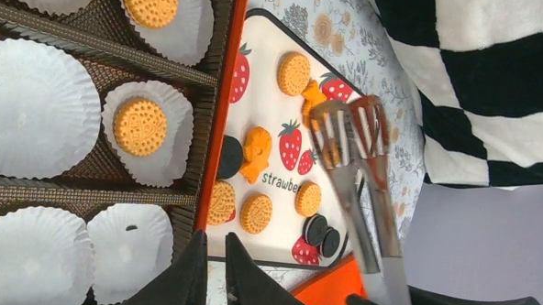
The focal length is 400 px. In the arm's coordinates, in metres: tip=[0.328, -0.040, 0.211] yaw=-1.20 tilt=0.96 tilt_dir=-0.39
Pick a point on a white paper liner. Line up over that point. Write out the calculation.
White paper liner: at (22, 263)
Where the gripper would land: (36, 168)
Error right in the picture ≈ -0.013 m
Error up in the picture ≈ -0.072 m
Picture right, in the arm's axes = (cos(yaw), sin(yaw)) = (cos(-1.20), sin(-1.20)) = (0.362, -0.932)
Picture up, in the arm's axes = (-sin(yaw), cos(yaw)) = (0.932, 0.362)
Move = error right × picture right + error up × picture up = -0.013 × (0.362, -0.932) + (-0.072) × (0.932, 0.362) = (-0.072, -0.014) m
New position = tip + move = (0.328, -0.040) + (-0.072, -0.014) = (0.256, -0.054) m
Distance to move = √((-0.072)² + (-0.014)²) = 0.073 m
Lined up to begin with (within 0.02 m)? 0.073 ≥ 0.02, so no
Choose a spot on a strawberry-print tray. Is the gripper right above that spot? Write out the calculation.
Strawberry-print tray: at (262, 107)
Where the gripper would land: (36, 168)
Error right in the picture ≈ 0.258 m
Error up in the picture ≈ 0.036 m
Picture right, in the arm's axes = (cos(yaw), sin(yaw)) = (cos(-1.20), sin(-1.20)) = (0.362, -0.932)
Picture up, in the arm's axes = (-sin(yaw), cos(yaw)) = (0.932, 0.362)
Move = error right × picture right + error up × picture up = 0.258 × (0.362, -0.932) + 0.036 × (0.932, 0.362) = (0.127, -0.227) m
New position = tip + move = (0.328, -0.040) + (0.127, -0.227) = (0.455, -0.267) m
Distance to move = √(0.127² + (-0.227)²) = 0.260 m
Lined up (within 0.02 m)? 0.260 ≥ 0.02, so no
